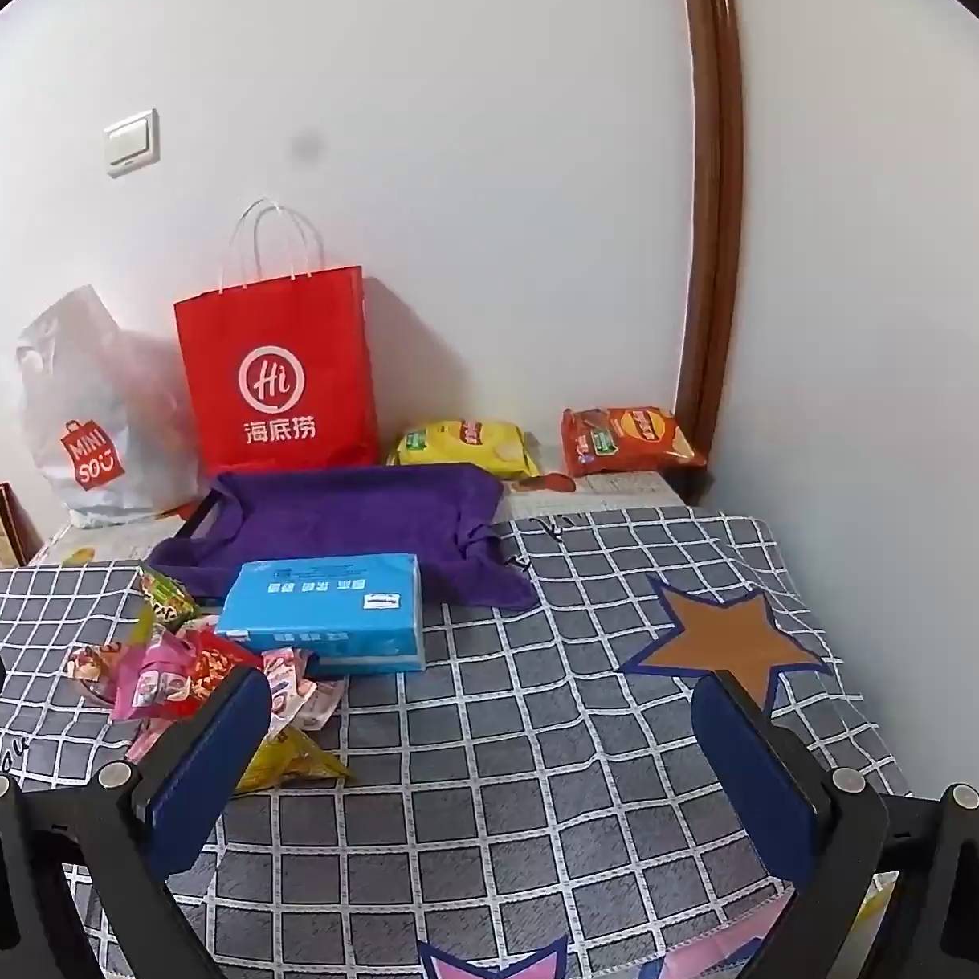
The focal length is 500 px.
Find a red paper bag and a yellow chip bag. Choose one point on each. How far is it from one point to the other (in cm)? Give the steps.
Red paper bag: at (273, 353), depth ≈ 51.4 cm
Yellow chip bag: at (487, 444), depth ≈ 63.3 cm
Difference in the image plane ≈ 26.7 cm
Depth difference = 63.3 − 51.4 = 11.9 cm
Straight-line distance = √(difference in the image plane² + depth difference²) = √(26.7² + 11.9²) = 29.2 cm
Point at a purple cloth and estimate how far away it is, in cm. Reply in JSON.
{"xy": [434, 513], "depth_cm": 55.1}
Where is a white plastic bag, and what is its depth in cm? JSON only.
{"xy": [104, 418], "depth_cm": 46.6}
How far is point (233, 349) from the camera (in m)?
0.504
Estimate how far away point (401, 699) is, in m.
0.346
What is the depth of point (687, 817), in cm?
25.2
